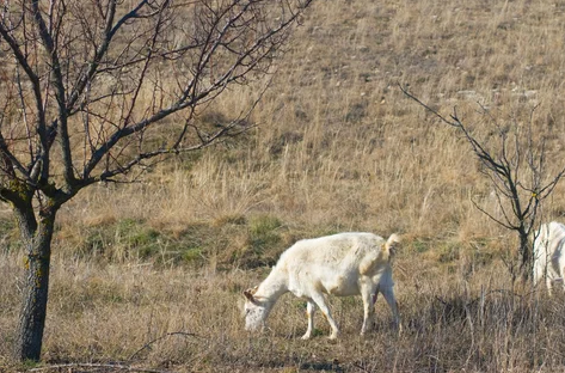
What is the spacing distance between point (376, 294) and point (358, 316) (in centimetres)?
119

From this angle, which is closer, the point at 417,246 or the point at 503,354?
the point at 503,354

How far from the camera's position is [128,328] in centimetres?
1503

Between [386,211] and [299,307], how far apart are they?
27.3ft

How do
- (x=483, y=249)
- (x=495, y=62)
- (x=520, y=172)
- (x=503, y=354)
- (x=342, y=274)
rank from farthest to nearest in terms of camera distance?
1. (x=495, y=62)
2. (x=520, y=172)
3. (x=483, y=249)
4. (x=342, y=274)
5. (x=503, y=354)

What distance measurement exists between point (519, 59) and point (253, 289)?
23289mm

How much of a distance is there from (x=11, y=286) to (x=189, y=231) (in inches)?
263

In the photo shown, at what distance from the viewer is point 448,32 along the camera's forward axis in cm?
4245

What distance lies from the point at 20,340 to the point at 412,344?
3001mm

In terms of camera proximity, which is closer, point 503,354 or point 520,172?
point 503,354

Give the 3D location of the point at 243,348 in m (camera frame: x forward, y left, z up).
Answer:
(14.58, 0.30, -1.24)

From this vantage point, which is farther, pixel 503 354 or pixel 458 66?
pixel 458 66

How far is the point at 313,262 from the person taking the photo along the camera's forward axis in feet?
55.0

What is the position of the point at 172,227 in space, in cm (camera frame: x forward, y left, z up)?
(2490, 144, -54)

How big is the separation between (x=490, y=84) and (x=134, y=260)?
15.8 metres

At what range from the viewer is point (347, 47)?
135ft

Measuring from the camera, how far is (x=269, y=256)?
77.3 feet

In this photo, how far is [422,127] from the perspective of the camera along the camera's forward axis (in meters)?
34.2

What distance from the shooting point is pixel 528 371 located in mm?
13652

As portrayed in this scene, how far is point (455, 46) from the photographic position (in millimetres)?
41198

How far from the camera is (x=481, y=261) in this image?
22.9 m

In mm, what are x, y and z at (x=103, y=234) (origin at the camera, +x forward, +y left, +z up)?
(24629, 2323, -627)

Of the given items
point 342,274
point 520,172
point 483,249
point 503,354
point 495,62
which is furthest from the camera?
point 495,62
